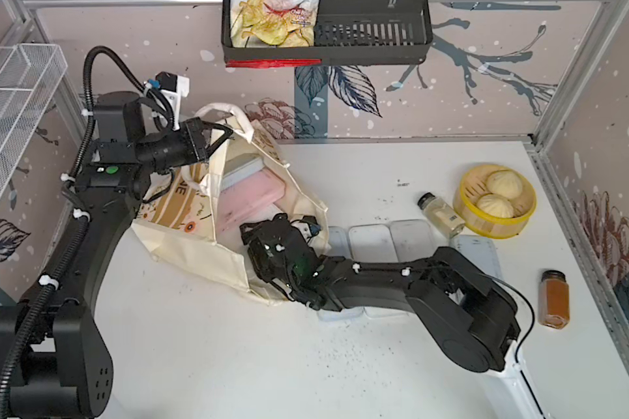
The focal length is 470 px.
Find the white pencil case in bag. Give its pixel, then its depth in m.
(261, 392), 0.812 m
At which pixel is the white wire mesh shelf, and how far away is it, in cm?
(15, 105), 87.4 cm
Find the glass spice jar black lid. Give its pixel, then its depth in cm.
(439, 214), 104.1 cm
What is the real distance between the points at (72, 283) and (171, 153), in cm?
28.2
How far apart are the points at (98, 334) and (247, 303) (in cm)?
45.9
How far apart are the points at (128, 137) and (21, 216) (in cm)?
50.5
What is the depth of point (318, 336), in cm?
90.4
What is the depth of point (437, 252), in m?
0.599
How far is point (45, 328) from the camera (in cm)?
47.5
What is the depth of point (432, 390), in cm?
83.9
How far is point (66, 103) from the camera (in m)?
1.146
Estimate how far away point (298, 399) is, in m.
0.831
